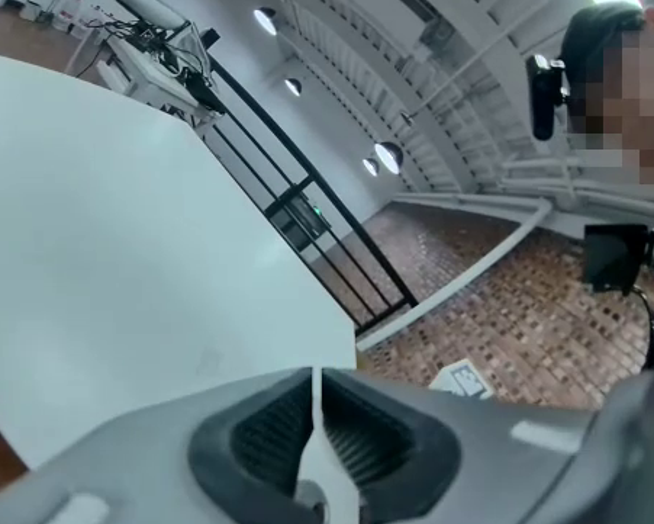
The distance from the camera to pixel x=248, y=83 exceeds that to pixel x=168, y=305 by 3.5 metres.
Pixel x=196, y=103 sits 0.7 metres from the camera.
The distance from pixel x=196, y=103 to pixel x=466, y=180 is 3.4 metres.
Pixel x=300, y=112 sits 4.0 metres from the camera.
